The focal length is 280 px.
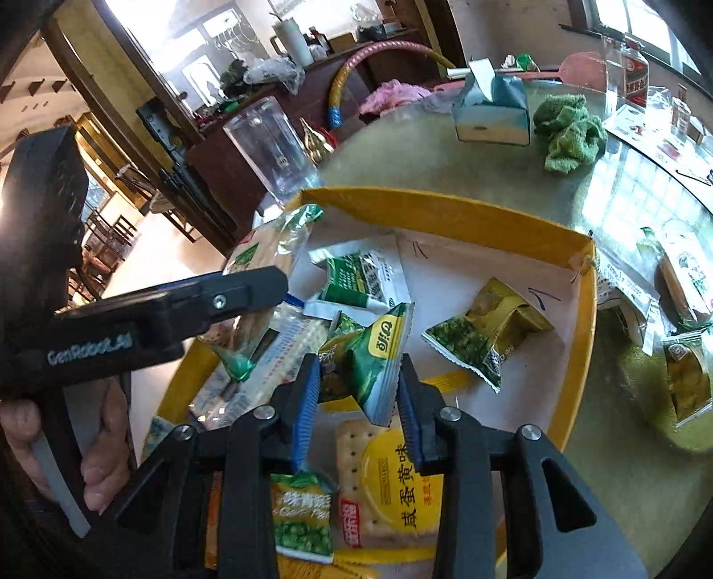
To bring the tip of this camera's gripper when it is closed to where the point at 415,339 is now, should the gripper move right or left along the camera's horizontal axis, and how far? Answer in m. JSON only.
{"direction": "right", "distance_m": 0.037}

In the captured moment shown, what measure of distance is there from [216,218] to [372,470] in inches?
48.45

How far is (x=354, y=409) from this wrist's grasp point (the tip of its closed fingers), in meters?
0.029

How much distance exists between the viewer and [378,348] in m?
0.112

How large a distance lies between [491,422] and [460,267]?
101mm

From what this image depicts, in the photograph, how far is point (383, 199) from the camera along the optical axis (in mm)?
189

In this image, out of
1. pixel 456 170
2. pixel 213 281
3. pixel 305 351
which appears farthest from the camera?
pixel 456 170

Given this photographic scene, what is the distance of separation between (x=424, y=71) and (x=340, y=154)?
1241 millimetres

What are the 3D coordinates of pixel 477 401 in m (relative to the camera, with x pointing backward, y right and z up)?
(-0.131, 0.068, -0.059)

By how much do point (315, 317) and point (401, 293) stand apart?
0.189 feet

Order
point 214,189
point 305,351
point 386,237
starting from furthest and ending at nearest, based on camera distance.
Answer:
point 214,189, point 386,237, point 305,351

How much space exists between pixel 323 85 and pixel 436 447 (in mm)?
1250

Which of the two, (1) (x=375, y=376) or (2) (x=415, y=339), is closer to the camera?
(1) (x=375, y=376)

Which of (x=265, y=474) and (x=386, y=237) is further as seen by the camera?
(x=386, y=237)

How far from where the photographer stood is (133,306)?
2.47 inches

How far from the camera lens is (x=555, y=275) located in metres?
0.141

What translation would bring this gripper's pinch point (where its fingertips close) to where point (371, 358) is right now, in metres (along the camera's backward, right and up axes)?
(0.019, 0.006, 0.010)

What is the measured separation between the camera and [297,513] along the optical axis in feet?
0.320

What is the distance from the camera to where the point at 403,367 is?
0.344 feet

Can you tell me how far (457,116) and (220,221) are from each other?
3.715 ft

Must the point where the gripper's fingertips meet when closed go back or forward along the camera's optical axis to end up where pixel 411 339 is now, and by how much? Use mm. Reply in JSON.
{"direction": "forward", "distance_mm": 35}

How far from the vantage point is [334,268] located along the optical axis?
183 millimetres

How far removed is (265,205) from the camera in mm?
403

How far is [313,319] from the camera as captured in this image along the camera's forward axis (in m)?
0.170

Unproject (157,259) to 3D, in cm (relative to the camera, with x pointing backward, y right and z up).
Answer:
(-227.9, -202.9, 35.2)

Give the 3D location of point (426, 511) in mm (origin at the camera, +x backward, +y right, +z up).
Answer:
(-95, 34, -102)

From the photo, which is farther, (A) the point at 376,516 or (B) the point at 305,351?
(B) the point at 305,351
